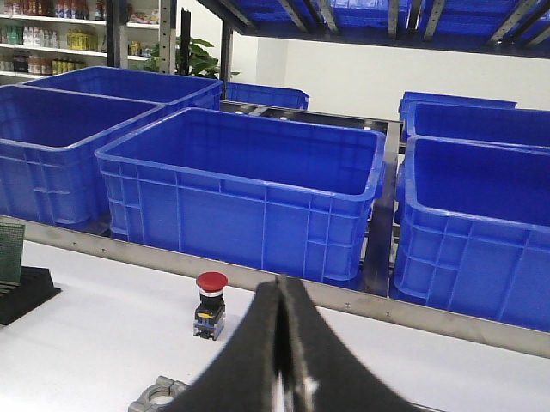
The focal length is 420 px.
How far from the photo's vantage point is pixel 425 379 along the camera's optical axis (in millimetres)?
501

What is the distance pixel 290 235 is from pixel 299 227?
2.1 centimetres

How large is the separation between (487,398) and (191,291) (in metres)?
0.408

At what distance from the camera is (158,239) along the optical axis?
692mm

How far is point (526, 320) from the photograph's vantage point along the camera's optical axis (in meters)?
0.563

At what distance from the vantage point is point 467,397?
18.88 inches

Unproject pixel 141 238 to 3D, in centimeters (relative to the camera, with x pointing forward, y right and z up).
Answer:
(70.1, -21.7, -6.9)

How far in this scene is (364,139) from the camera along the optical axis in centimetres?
85.0

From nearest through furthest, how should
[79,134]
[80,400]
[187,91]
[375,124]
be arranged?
[80,400] → [79,134] → [187,91] → [375,124]

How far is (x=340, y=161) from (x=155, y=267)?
422 mm

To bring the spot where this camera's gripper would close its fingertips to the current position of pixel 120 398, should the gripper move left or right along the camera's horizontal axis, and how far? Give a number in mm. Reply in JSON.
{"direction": "left", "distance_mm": 158}

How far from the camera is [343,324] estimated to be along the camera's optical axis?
59.1 cm

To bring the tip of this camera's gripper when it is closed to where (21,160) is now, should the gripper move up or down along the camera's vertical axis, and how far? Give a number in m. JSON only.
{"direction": "up", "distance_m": 0.090}

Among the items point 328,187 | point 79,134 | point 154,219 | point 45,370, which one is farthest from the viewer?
point 79,134

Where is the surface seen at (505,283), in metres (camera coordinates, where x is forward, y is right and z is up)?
(0.551, 0.301, -0.113)

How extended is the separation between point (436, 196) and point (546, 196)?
0.192 m

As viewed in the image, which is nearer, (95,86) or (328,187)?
(328,187)

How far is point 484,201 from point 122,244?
2.206 ft

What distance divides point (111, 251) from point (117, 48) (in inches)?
41.42

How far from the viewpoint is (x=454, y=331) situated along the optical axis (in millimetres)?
586

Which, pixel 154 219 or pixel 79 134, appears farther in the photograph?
pixel 79 134

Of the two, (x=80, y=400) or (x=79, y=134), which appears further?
(x=79, y=134)

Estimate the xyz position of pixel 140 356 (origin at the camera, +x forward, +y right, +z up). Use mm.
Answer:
(497, -154, -187)

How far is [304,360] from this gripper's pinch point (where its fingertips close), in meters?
0.041

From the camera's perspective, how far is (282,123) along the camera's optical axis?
878 mm

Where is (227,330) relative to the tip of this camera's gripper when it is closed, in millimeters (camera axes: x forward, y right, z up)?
(443, -62, -144)

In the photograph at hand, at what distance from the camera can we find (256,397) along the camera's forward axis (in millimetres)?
64
